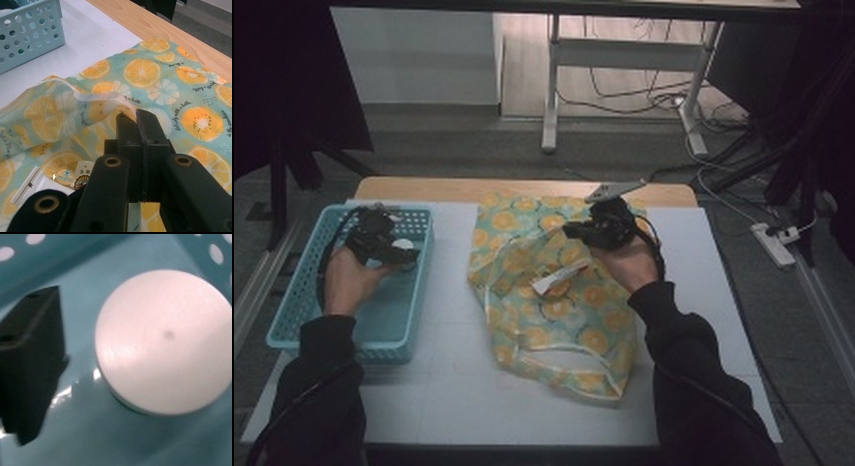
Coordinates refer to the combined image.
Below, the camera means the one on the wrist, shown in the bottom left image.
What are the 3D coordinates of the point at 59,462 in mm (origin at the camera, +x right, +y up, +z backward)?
(-23, -46, -132)

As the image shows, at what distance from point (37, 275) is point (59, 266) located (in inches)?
0.43

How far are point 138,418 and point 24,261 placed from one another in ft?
0.27

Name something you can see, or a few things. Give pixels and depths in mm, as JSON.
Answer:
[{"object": "white round container", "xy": [168, 341], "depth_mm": 83}]

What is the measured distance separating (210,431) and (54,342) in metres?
0.08

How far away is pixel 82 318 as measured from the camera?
0.14 meters

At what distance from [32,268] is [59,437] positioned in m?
0.08

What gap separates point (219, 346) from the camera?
82 mm

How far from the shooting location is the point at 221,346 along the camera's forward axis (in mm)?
82

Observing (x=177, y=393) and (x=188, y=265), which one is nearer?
(x=177, y=393)

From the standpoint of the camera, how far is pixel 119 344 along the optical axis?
0.08 metres

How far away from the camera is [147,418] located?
0.438 ft

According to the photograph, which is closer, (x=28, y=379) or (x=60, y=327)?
(x=28, y=379)

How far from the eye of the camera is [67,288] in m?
0.15

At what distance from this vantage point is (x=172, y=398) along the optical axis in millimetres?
81

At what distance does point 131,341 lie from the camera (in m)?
0.08

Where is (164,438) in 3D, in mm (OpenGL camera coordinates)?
(20, -37, -131)

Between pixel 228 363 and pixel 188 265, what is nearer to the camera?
pixel 228 363
